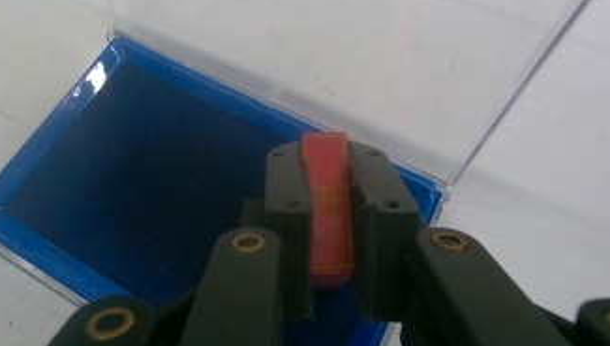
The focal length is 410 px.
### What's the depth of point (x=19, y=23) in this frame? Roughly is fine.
0.17 metres

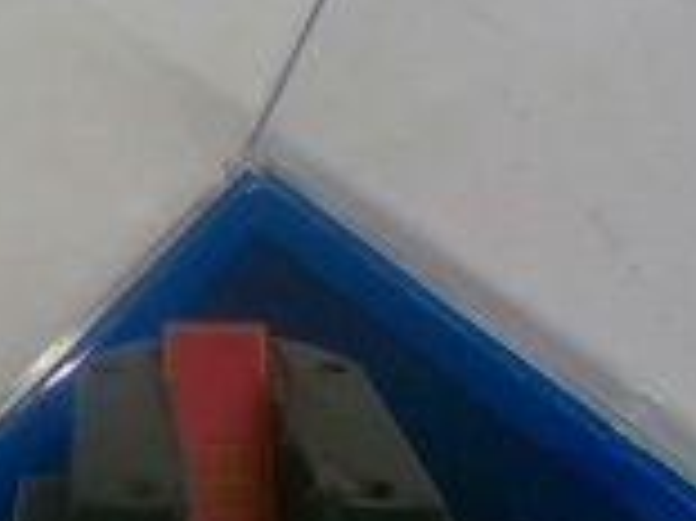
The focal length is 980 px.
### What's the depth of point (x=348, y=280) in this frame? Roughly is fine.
0.15 metres

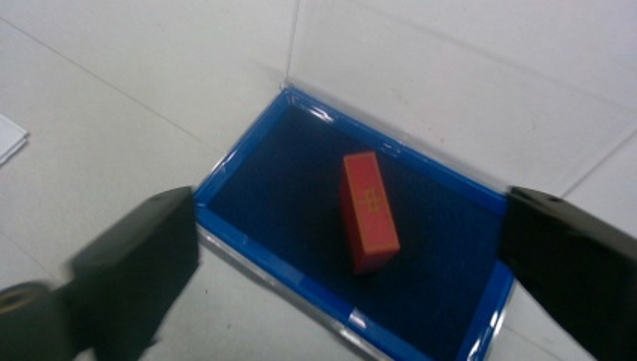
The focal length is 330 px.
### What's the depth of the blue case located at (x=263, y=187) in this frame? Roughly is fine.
0.15 metres

